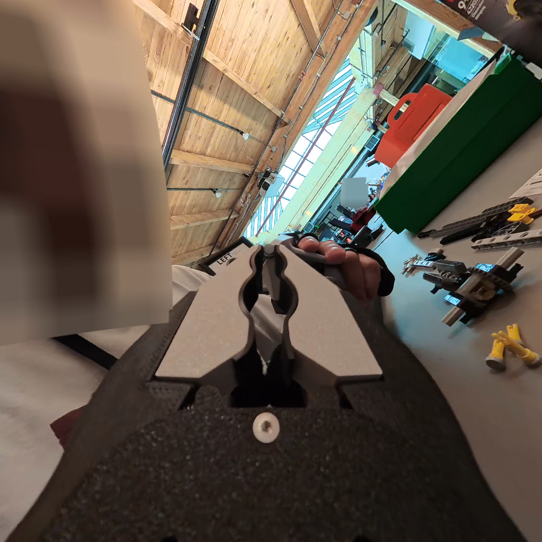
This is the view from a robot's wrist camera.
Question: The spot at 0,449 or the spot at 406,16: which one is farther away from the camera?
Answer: the spot at 406,16

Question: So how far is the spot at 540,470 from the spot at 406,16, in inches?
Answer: 313.1 inches

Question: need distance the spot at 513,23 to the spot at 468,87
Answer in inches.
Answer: 2.9 inches

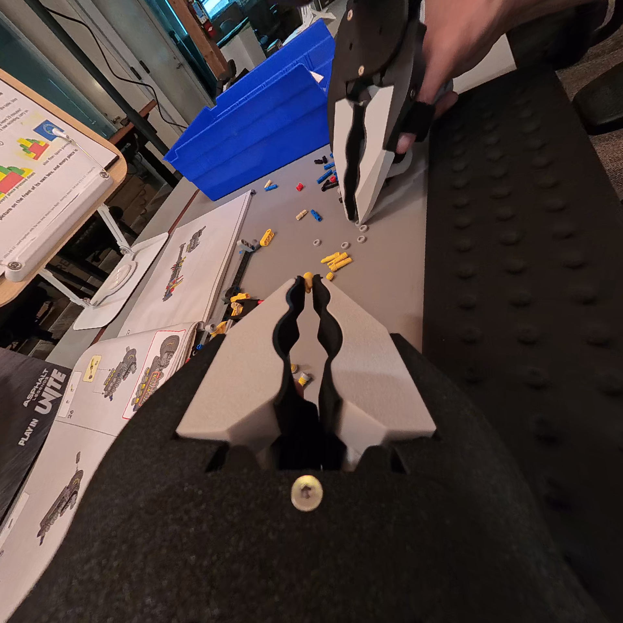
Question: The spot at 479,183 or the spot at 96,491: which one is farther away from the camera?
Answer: the spot at 479,183

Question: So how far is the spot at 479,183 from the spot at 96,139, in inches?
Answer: 23.0 inches

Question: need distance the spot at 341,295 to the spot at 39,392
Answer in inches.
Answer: 17.5 inches

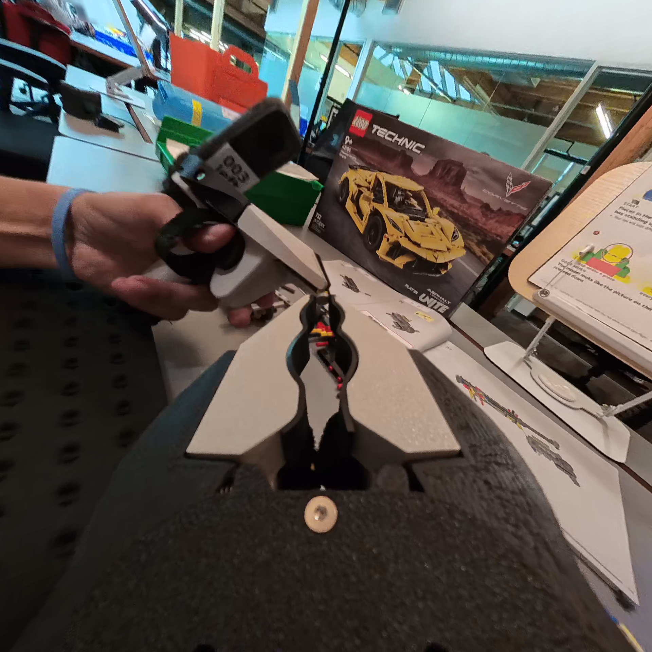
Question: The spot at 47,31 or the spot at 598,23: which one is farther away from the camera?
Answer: the spot at 598,23

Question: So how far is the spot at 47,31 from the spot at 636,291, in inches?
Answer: 134.2 inches

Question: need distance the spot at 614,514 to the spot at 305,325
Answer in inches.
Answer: 15.9 inches

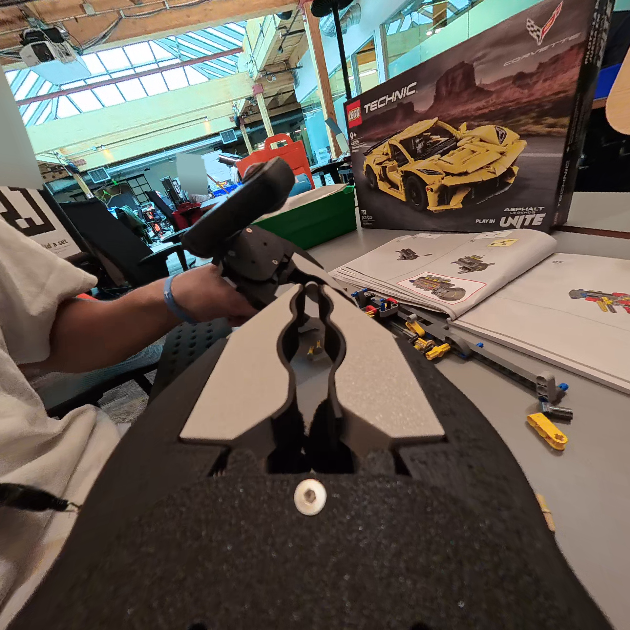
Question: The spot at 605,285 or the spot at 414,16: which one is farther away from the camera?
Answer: the spot at 414,16

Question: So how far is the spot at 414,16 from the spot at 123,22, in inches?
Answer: 170.8 inches

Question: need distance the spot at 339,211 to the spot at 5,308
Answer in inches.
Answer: 22.8 inches

